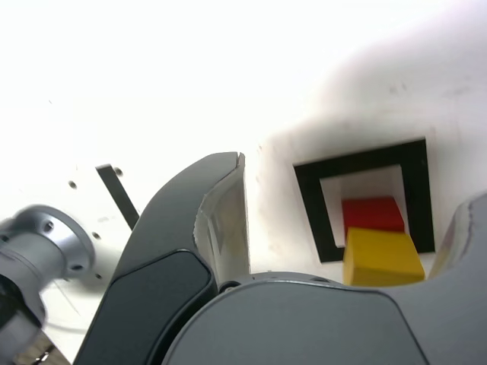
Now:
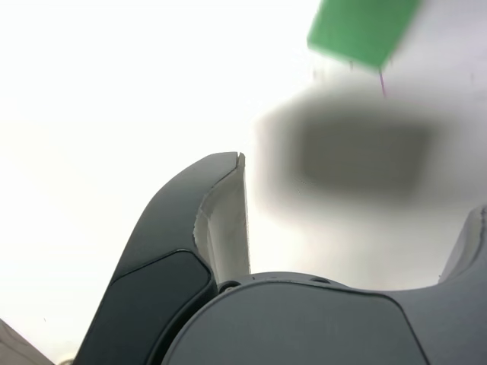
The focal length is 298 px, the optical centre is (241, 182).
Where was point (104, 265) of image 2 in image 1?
[22, 58]
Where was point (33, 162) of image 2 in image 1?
out of view
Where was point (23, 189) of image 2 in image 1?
out of view
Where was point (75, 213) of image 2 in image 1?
out of view
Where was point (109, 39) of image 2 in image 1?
out of view
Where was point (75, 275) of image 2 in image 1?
out of view
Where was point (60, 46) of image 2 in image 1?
out of view
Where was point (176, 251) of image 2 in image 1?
on the gripper
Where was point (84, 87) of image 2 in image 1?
out of view
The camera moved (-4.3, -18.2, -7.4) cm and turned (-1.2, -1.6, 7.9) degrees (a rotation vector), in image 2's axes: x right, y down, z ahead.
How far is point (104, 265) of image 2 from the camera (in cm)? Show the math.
Same point in image 1: (22, 58)
Lens distortion: small
Without the rotation = (22, 58) rotated by (1.2, 1.6, -7.9) degrees = (18, 84)
Disparity in y = 84 - 265 = -181 px
Pixels from centre = 84 - 182 = -98 px
Depth = (focal length * move down - pixels from centre * move ahead) / disparity = (298 * (-18.2) - (-98) * (-7.4)) / (-181) = (-5423.6 - 725.2) / (-181) = -6148.8 / (-181) = 34.0 cm
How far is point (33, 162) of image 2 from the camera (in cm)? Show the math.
Same point in image 1: out of view, so can't triangulate
Depth: about 27.6 cm
